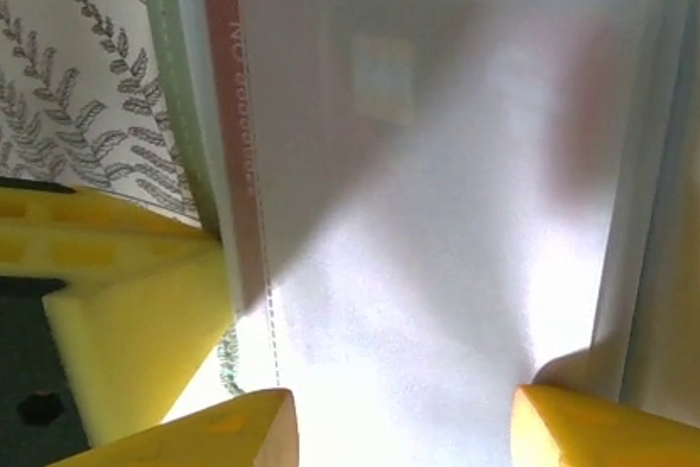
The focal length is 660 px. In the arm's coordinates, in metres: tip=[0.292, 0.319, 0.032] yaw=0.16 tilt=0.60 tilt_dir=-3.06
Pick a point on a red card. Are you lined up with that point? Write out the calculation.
Red card: pixel (235, 100)
Going straight down, the gripper lands at: (444, 379)
Offset right in the image: about -0.035 m
Offset up in the image: about 0.040 m
Image right, in the arm's axes = (cos(yaw), sin(yaw)) = (cos(0.16), sin(0.16)) = (0.987, 0.159)
Image up, in the arm's axes = (-sin(yaw), cos(yaw)) = (-0.159, 0.987)
Move = offset right * image right + offset up * image up = -0.035 * (0.987, 0.159) + 0.040 * (-0.159, 0.987) = (-0.041, 0.034) m
Target = tip + move = (0.292, 0.319) + (-0.041, 0.034) = (0.251, 0.353) m
Length of the move = sqrt((-0.041)^2 + 0.034^2) = 0.053 m
Lined up (within 0.02 m)? 0.053 >= 0.02, so no
